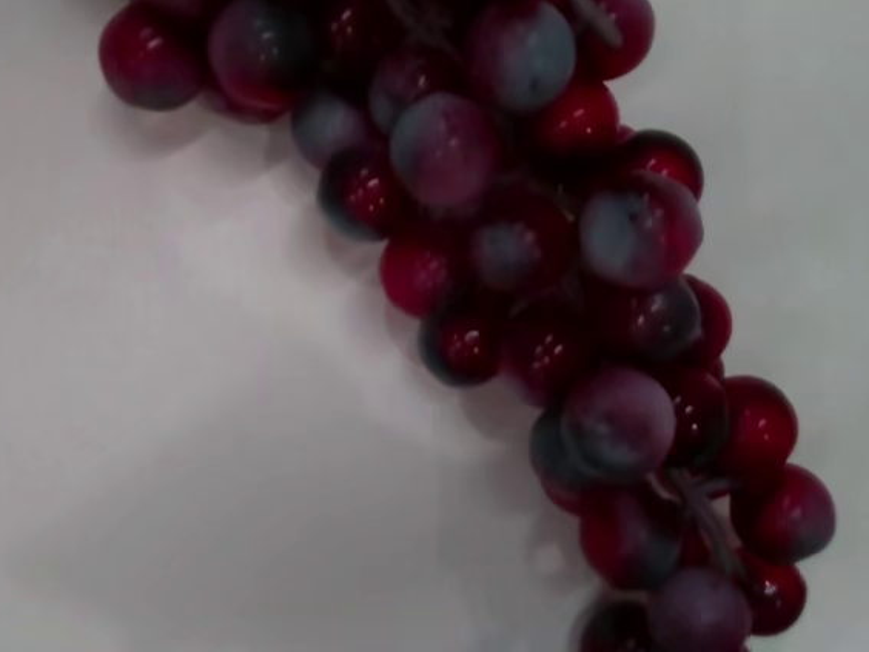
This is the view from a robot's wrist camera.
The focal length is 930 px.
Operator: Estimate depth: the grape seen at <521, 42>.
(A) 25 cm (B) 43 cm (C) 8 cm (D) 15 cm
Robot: D
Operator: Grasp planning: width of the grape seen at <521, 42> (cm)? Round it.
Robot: 2 cm
